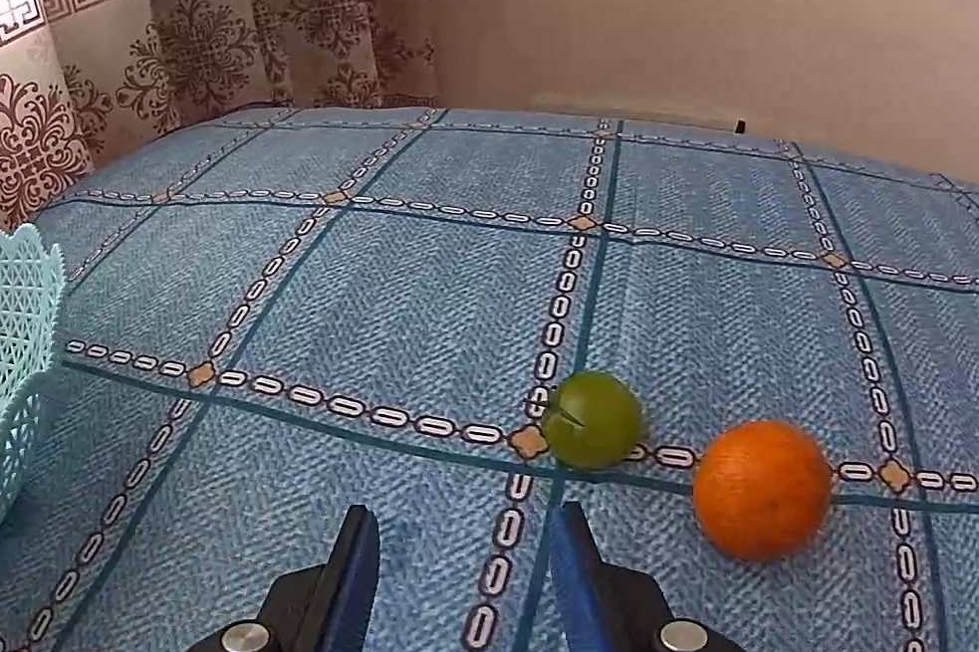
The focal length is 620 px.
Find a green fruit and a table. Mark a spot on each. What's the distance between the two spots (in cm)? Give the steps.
Green fruit: pixel (593, 418), depth ≈ 17.3 cm
Table: pixel (670, 326), depth ≈ 22.4 cm
Difference across the image ≈ 5.1 cm
Depth difference = 22.4 − 17.3 = 5.1 cm
Distance = √(difference across the image² + depth difference²) = √(5.1² + 5.1²) = 7.2 cm
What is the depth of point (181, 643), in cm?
14.6
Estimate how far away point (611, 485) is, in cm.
18.1
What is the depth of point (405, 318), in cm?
23.9
